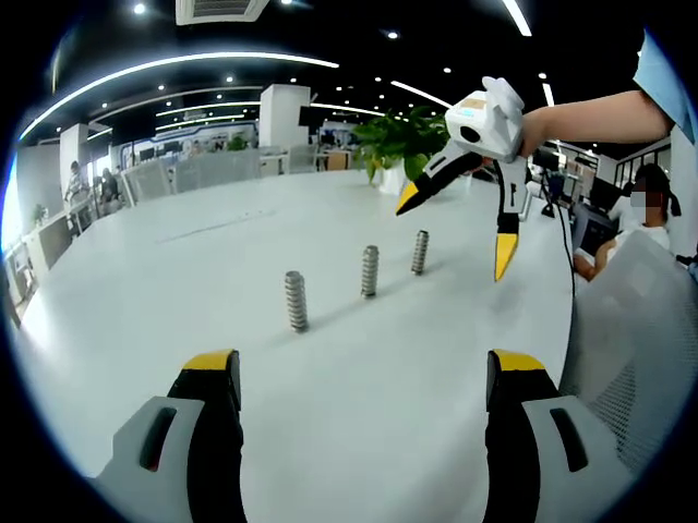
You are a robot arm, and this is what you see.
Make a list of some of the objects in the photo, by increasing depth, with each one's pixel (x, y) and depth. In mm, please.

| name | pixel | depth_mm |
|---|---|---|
| metal spring | [295, 288] | 174 |
| metal spring | [370, 257] | 224 |
| metal spring | [422, 236] | 273 |
| green potted plant | [394, 148] | 608 |
| gray mesh chair | [302, 158] | 2936 |
| white pillar | [280, 105] | 4032 |

